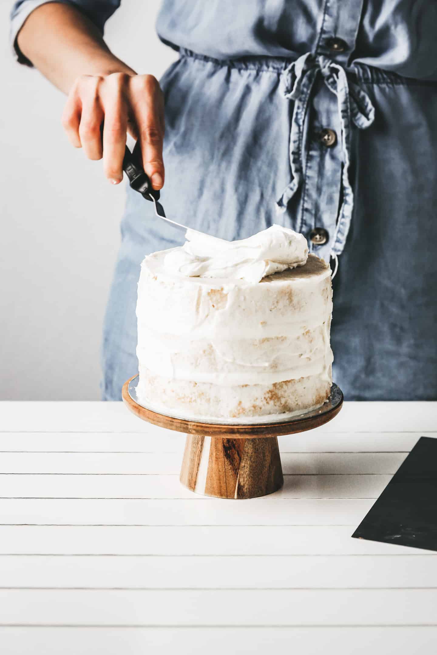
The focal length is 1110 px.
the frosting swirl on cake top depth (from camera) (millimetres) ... 853
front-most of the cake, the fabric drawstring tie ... cake
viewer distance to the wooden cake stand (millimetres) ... 887
